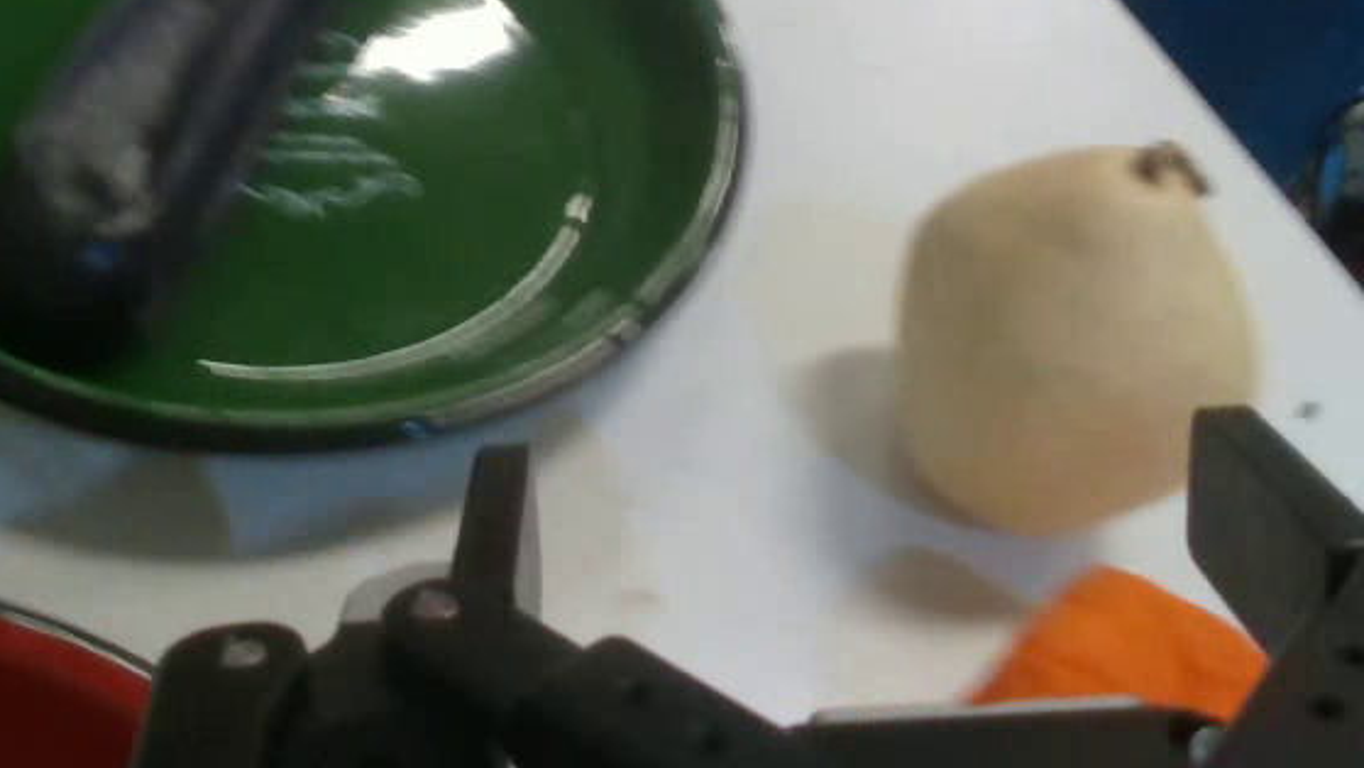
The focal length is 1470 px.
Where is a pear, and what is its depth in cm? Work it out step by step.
Location: (1074, 319)
Edge pixels: (1008, 170), (1119, 510)
Size in pixels = √((1119 - 1008)² + (510 - 170)²) = 358 px
Real size ≈ 7.3 cm
Depth = focal length · real size / size in pixels = 1470 · 7.3 / 358 = 30.0 cm
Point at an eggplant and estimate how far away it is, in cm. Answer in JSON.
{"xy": [133, 147], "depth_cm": 30.4}
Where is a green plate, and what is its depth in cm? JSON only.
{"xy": [492, 184], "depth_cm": 36.6}
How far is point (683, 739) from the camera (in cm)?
10.3
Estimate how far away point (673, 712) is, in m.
0.106
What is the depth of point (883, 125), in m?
0.416
